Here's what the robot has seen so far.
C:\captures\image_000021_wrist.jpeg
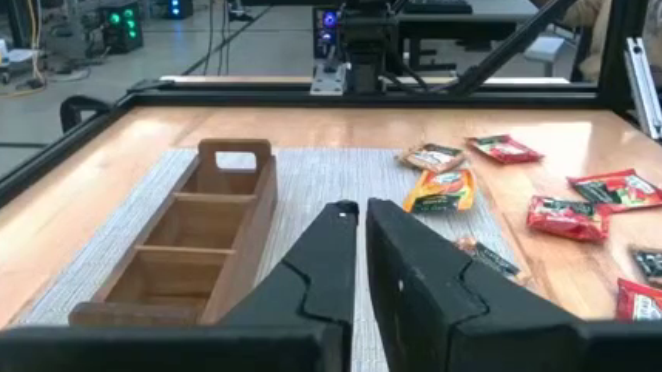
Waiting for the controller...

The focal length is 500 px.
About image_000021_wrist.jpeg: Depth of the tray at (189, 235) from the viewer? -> 0.40 m.
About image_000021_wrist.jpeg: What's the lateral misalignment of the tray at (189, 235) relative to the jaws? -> 0.11 m left.
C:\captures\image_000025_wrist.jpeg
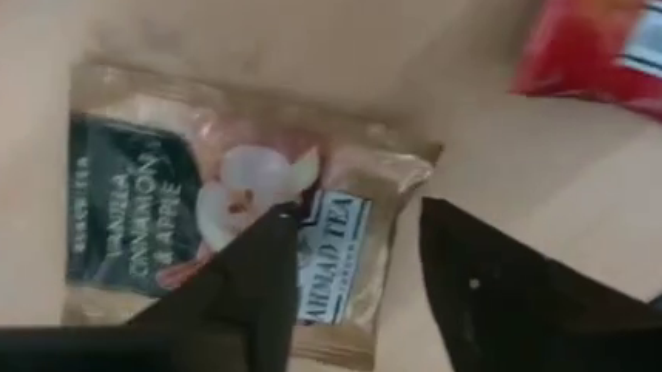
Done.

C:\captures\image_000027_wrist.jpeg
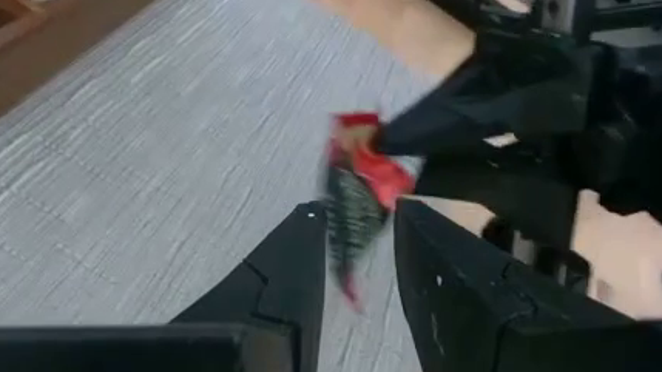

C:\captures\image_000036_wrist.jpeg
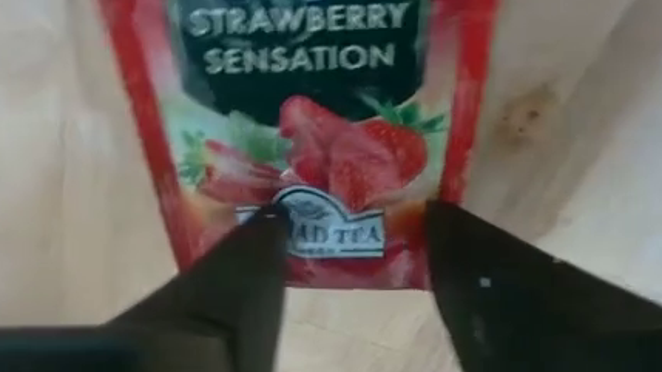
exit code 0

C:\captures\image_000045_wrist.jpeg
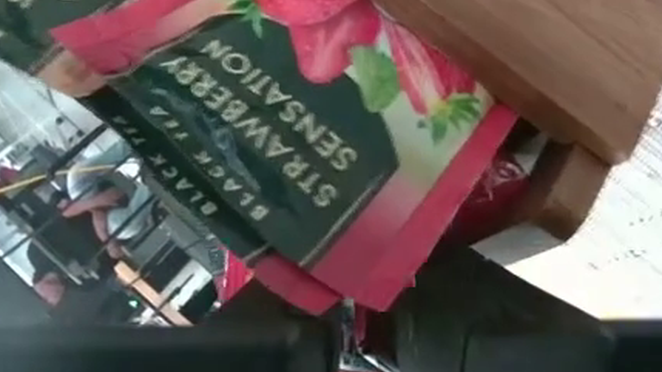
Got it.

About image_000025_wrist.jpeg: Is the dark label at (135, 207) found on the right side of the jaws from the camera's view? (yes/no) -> No.
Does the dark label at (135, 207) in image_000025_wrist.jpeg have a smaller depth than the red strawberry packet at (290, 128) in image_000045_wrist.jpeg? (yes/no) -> No.
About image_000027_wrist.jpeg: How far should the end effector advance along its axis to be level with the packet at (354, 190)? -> 0.05 m.
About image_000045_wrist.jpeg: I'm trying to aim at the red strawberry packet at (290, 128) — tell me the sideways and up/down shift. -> 0.01 m left / 0.03 m up.
